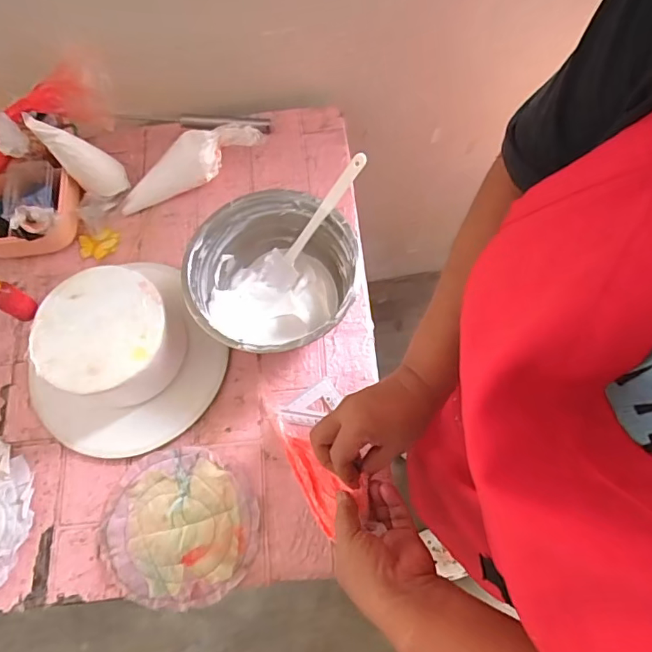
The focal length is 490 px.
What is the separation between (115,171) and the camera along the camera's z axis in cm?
67.7

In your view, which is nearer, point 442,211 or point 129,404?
point 129,404

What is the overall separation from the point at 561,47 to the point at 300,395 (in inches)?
24.43

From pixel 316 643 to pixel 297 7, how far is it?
3.954 feet

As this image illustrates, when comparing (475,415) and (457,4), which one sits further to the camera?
(457,4)

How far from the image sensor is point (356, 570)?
383 millimetres

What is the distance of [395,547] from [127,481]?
1.038ft

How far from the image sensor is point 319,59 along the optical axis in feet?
2.26

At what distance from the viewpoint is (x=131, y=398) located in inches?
23.11

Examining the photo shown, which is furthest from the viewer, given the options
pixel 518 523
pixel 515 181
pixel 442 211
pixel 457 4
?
pixel 442 211

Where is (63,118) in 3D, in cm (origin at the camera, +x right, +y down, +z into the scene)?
(-34.7, -27.4, 65.3)

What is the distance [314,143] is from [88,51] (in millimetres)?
303

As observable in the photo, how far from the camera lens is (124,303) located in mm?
547

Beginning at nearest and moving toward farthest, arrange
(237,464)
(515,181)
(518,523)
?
(518,523), (515,181), (237,464)

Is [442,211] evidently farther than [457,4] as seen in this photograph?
Yes

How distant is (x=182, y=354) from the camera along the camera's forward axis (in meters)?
0.60

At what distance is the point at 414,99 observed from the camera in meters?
0.79

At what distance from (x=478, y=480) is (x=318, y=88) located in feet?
2.22

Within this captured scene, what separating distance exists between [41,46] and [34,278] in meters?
0.29

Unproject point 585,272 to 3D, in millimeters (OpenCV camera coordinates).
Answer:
(109, -23, 208)

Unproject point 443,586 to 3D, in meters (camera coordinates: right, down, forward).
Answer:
(0.087, 0.193, 0.365)

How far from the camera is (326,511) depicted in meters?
0.47

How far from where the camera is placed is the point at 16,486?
1.858 ft
